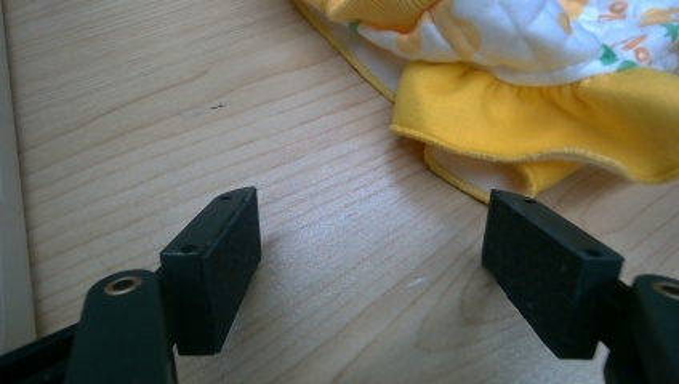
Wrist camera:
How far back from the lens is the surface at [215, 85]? about 139 mm
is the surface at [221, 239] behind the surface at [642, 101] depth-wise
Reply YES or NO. NO
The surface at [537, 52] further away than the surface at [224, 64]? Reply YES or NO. NO
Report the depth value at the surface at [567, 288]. about 64 mm
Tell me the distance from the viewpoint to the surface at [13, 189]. about 108 mm
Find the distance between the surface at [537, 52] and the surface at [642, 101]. about 29 mm
